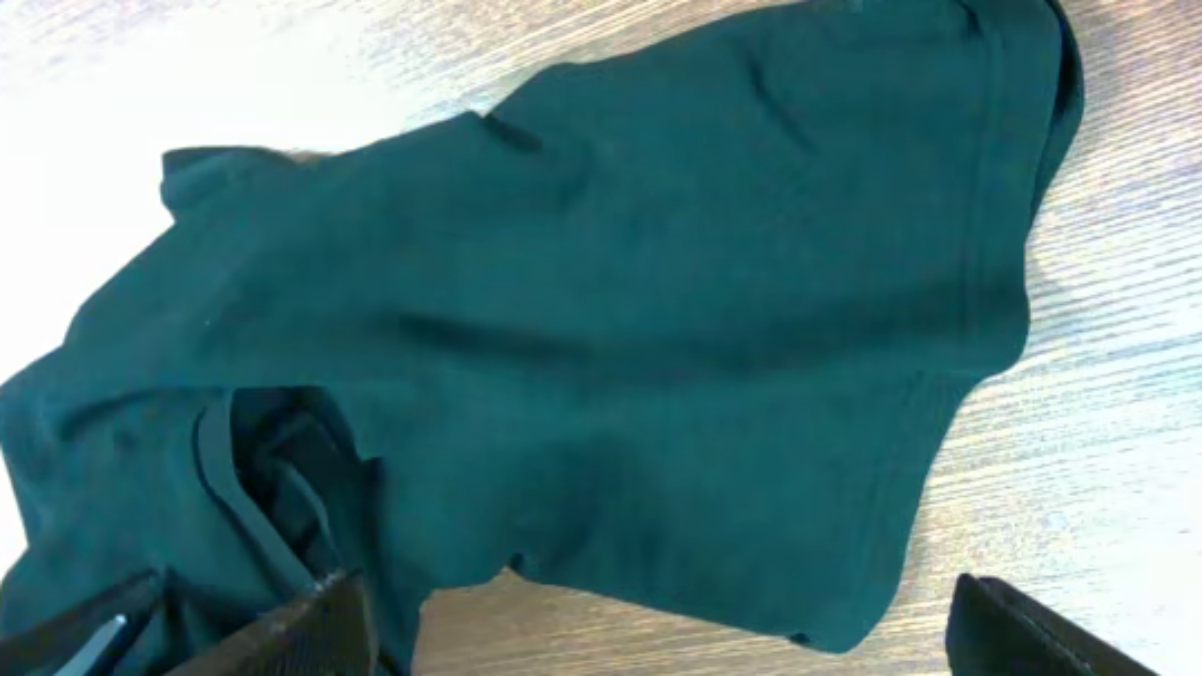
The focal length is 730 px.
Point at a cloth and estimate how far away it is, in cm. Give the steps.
Position in the image: (578, 340)
Endpoints: (30, 539), (1022, 254)
Size in the image = sqrt((1022 - 30)^2 + (539 - 254)^2) = 1032 px
Real size ≈ 36.9 cm
Depth = focal length * real size / size in the image = 730 * 36.9 / 1032 = 26.1 cm
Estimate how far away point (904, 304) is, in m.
0.24
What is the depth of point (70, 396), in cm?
25.8
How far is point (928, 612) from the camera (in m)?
0.26
